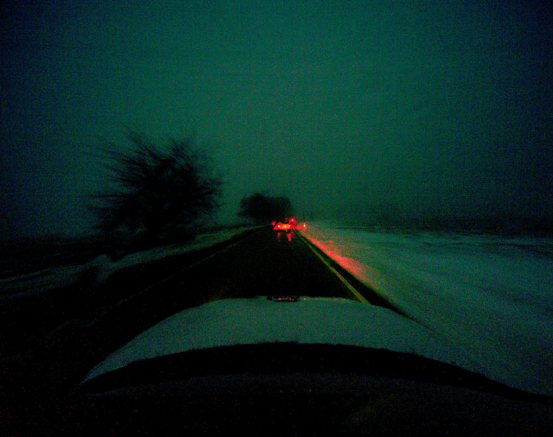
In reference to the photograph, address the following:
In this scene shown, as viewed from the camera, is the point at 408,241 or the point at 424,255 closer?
the point at 424,255

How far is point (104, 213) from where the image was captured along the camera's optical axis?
1213 centimetres

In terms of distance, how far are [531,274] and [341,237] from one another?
10.9 metres

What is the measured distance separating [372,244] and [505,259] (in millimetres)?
4860

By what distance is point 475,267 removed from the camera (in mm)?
6446

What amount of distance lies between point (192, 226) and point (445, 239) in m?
19.6

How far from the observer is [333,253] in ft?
27.0

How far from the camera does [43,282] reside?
4.85m

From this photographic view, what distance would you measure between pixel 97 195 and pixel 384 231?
76.4 ft

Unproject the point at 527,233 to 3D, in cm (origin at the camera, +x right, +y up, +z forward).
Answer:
(2015, -129, 1686)

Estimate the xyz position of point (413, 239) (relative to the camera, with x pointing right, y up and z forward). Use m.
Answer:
(9.57, -1.57, 14.88)

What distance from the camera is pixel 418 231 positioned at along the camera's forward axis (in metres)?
20.2

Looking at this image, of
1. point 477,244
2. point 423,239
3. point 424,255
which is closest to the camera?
point 424,255

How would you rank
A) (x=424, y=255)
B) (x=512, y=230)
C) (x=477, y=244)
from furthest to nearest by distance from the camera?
(x=512, y=230) > (x=477, y=244) > (x=424, y=255)

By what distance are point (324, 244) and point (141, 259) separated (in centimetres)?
835

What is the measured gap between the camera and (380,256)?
8.09 metres

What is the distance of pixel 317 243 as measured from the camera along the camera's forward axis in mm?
11788

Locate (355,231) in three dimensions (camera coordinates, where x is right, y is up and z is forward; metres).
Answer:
(8.16, -1.53, 22.34)

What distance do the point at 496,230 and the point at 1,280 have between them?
30832 mm

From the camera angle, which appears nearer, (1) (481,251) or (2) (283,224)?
(1) (481,251)

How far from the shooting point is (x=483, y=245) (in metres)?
11.0

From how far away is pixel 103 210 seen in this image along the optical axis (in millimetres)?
12752

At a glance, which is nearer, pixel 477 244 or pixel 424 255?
pixel 424 255
